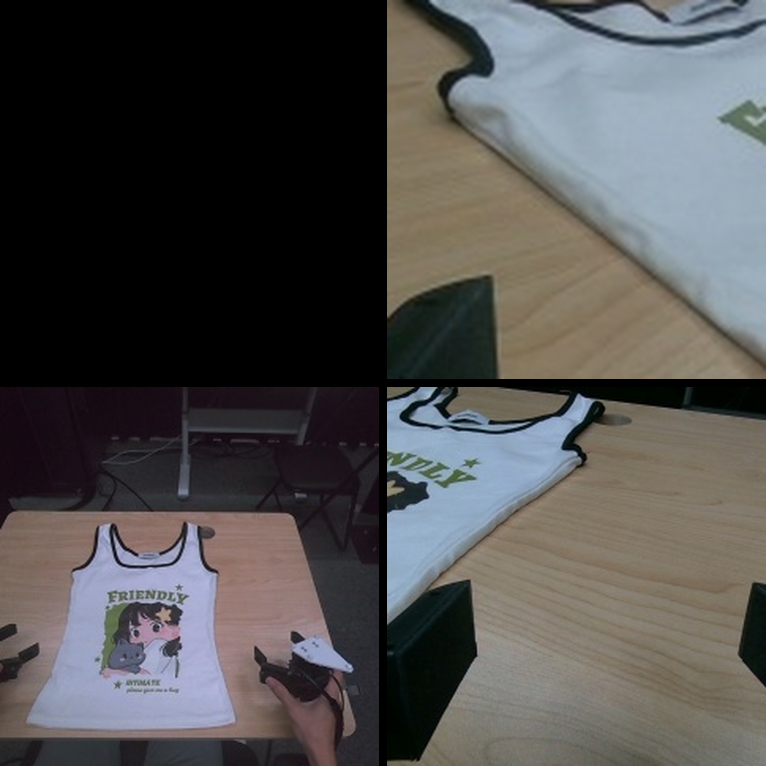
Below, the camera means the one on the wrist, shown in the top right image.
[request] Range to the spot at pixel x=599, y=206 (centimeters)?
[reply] 22.7cm.
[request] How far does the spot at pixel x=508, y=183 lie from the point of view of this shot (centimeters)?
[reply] 24.8cm.
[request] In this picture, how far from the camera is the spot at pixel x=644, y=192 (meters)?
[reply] 0.235m.
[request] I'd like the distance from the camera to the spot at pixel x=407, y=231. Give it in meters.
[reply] 0.224m.
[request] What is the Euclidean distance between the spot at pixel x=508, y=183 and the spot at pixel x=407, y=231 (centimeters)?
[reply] 4.0cm.
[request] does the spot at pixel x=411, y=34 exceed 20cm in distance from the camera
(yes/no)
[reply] Yes.
